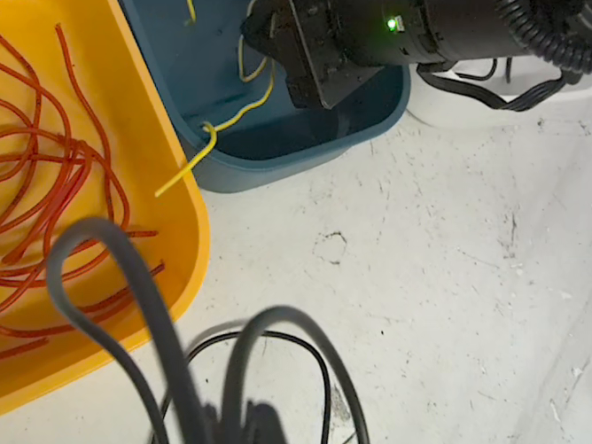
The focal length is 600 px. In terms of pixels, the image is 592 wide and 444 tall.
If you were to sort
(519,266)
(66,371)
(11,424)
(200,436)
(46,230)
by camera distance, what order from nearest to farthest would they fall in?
(200,436) → (66,371) → (11,424) → (46,230) → (519,266)

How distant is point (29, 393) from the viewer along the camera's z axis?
247 millimetres

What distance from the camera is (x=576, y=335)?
44.1 centimetres

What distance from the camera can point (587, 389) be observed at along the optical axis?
43.0cm

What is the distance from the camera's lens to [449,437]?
1.257ft

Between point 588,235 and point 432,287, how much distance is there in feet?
0.487

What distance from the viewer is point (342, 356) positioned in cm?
37.3

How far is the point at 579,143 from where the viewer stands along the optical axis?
0.509 m

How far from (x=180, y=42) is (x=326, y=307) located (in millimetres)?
189

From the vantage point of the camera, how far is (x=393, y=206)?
0.420 metres

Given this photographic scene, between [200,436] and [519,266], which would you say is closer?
[200,436]

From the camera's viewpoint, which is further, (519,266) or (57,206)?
(519,266)

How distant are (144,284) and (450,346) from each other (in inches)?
12.88

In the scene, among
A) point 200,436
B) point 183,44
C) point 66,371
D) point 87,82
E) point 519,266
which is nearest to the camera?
point 200,436

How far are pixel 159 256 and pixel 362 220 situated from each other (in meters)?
0.140

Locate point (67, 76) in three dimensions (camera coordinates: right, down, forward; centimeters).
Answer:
(-14.5, -8.6, 35.6)

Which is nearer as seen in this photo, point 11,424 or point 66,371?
point 66,371

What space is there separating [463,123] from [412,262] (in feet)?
0.376

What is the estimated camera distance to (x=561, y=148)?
1.637 ft

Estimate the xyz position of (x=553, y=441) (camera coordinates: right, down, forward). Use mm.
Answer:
(152, 118, 408)

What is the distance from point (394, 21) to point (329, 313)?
0.567 feet

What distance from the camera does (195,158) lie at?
0.309 metres

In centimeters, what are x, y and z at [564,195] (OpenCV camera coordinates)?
(20.2, -2.4, 48.3)
